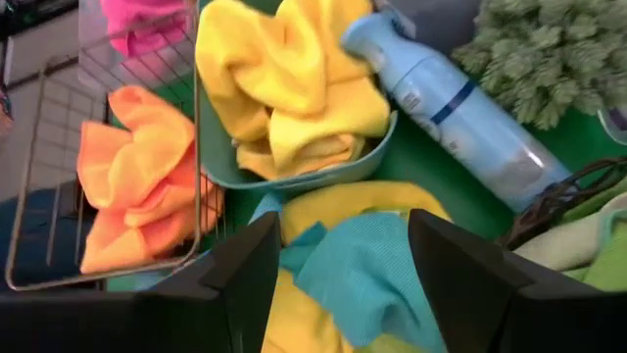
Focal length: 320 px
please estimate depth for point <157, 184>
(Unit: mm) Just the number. 355
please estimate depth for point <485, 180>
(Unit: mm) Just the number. 301
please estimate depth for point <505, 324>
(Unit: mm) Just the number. 61
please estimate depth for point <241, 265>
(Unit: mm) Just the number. 68
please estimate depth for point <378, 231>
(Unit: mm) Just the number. 255
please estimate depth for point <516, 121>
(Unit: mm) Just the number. 288
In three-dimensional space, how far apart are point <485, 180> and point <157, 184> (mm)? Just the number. 342
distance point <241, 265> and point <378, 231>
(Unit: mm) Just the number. 201
